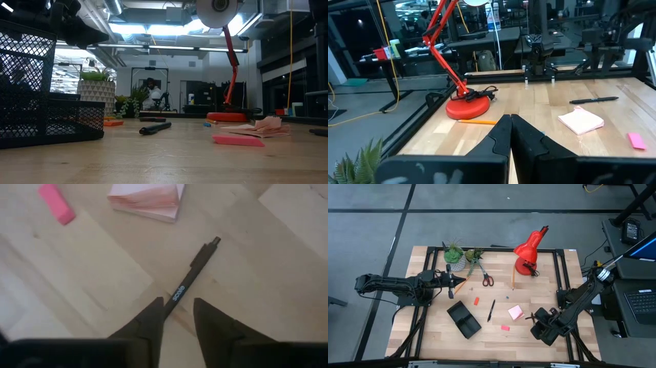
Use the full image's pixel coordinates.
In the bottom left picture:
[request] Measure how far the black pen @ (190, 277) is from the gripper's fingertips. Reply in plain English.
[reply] Measured at the fingertips, my distance to the black pen @ (190, 277) is 7.8 centimetres.
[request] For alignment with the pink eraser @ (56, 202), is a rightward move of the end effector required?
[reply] no
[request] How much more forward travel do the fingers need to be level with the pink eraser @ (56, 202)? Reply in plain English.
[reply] The axial distance from the jaws to the pink eraser @ (56, 202) is 11.2 centimetres.
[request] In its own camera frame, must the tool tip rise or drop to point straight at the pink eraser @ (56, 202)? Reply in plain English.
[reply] In the camera picture, the jaws need to travel toward the pink eraser @ (56, 202) by going up.
